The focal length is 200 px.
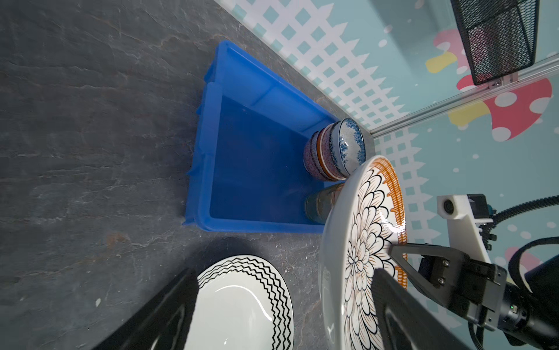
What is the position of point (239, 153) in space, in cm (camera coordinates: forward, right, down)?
(35.8, -7.9, -2.6)

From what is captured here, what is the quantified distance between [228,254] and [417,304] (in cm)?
28.3

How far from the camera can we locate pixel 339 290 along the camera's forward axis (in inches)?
4.82

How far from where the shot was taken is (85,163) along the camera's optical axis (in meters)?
0.221

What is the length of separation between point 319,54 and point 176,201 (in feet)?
1.743

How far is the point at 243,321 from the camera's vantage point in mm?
285

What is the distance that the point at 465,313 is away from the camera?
0.217 metres

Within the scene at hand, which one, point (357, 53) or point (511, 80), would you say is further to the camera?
point (511, 80)

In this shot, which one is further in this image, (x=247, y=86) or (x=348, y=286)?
(x=247, y=86)

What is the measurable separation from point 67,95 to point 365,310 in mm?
407

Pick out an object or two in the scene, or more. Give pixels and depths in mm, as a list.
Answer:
- zigzag-rimmed plate [239, 302]: 287 mm
- blue plastic bin [251, 169]: 367 mm

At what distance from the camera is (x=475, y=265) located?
0.774ft

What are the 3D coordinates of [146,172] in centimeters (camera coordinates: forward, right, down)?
(25.9, -18.1, 0.5)

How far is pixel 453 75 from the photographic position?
63.3 centimetres

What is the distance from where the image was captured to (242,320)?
283mm

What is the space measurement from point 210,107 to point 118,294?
22.0cm

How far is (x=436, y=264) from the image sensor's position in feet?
0.842

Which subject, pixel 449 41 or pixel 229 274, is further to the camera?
pixel 449 41
